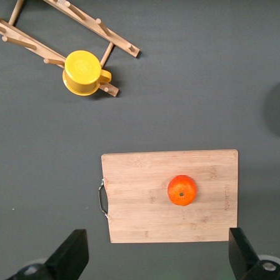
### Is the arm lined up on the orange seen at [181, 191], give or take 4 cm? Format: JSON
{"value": false}

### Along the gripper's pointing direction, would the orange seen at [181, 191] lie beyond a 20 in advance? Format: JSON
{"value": false}

